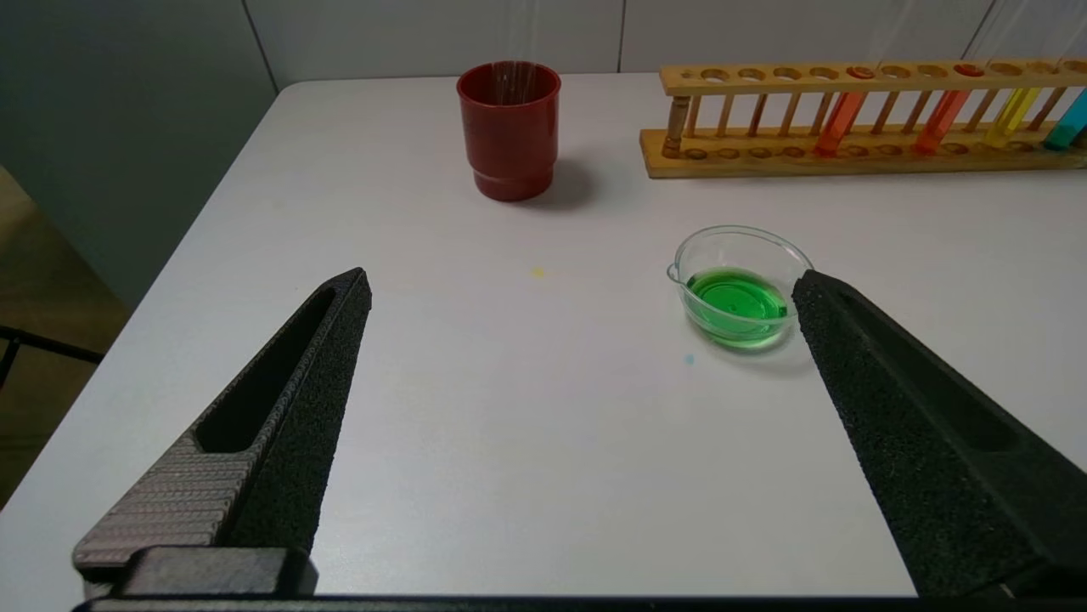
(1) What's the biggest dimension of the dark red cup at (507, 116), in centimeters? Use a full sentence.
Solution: The true length of the dark red cup at (507, 116), not its pixel size, is 11.4cm.
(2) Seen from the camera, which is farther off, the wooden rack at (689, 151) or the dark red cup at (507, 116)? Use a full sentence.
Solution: As for the wooden rack at (689, 151) and the dark red cup at (507, 116), the farther away is the wooden rack.
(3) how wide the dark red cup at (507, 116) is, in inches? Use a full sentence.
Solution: To fit around the dark red cup at (507, 116), the fingers should spread 2.9in.
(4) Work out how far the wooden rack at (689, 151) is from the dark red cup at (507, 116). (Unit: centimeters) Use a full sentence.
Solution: Measured in 3D, the distance from the wooden rack at (689, 151) to the dark red cup at (507, 116) is 18.2cm.
